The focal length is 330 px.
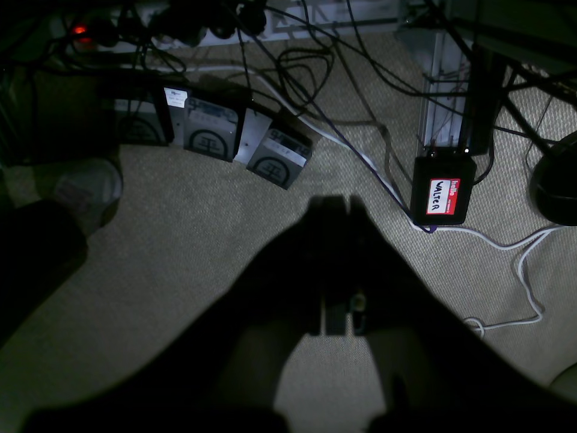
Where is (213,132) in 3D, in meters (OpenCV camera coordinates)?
(-0.122, -0.141, 0.571)

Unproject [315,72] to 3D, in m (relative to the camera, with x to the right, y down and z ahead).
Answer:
(0.043, -0.225, 0.511)

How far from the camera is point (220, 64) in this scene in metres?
0.54

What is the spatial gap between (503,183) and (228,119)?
1.650ft

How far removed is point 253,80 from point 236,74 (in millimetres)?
29

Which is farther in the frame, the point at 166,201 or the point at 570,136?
the point at 166,201

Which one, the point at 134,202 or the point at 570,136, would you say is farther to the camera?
the point at 134,202

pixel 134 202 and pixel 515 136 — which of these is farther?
pixel 134 202

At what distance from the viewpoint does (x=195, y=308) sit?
855 mm

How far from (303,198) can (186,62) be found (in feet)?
0.97

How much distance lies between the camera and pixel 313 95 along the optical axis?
532 millimetres

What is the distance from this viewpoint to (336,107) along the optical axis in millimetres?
533

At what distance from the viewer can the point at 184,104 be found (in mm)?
562

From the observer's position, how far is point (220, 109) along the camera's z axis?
55.0 cm

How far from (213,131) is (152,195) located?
0.700ft

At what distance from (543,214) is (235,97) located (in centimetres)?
60.7

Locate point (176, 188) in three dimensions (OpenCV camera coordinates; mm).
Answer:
(-214, -54, 672)

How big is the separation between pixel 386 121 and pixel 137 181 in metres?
0.49

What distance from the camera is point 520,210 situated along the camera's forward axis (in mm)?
576

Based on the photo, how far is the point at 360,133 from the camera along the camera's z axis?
1.792ft

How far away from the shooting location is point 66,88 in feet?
2.02
